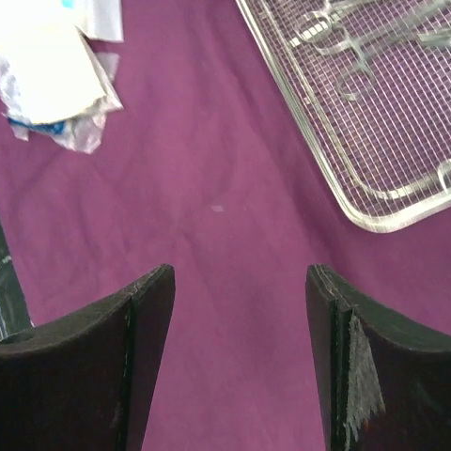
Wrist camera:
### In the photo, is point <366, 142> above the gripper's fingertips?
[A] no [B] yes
B

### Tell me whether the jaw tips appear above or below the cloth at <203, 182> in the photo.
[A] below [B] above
A

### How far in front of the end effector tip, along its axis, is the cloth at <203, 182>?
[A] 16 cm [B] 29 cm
A

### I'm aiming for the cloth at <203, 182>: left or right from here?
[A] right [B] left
B

